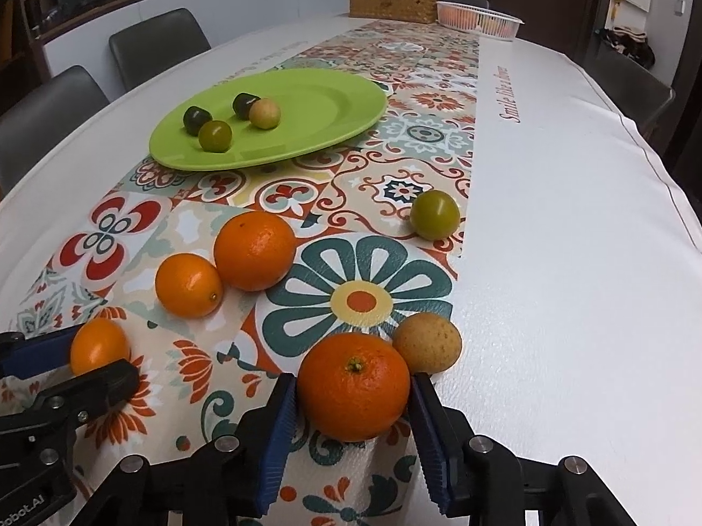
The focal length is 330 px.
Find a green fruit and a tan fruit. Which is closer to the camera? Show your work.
Green fruit: pixel (435, 214), depth ≈ 16.7 cm
Tan fruit: pixel (428, 343), depth ≈ 12.1 cm
Depths: 12.1 < 16.7
Closer to the camera: tan fruit
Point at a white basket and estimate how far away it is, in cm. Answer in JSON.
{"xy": [480, 21], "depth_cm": 63.2}
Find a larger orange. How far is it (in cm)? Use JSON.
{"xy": [352, 394], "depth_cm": 10.2}
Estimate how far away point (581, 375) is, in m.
0.133
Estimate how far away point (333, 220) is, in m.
0.192
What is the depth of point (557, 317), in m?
0.152
